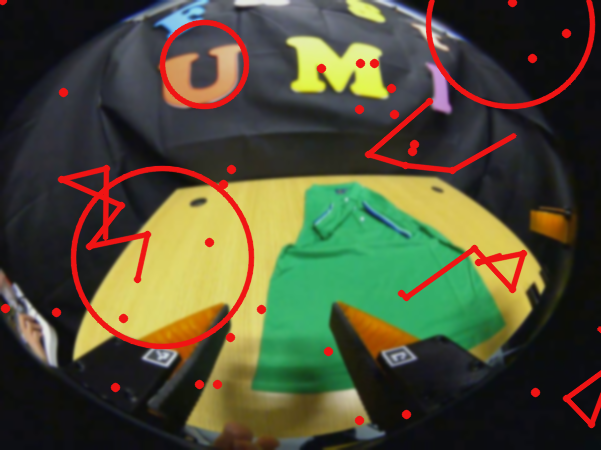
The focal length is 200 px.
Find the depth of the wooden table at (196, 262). Somewhere near 0.310 m.
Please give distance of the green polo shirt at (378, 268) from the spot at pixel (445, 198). Close to 0.444 m.
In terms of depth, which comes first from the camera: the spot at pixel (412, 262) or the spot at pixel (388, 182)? The spot at pixel (412, 262) is closer to the camera.
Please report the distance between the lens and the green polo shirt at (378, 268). Close to 0.286 m.
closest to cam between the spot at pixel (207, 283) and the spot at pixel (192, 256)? The spot at pixel (207, 283), I think.
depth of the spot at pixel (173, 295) 0.244 m or so.
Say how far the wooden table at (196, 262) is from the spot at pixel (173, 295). Roughly 0.083 m.
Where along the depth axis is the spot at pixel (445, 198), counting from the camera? Around 0.508 m.
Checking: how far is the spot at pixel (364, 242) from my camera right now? It's roughly 0.334 m from the lens.
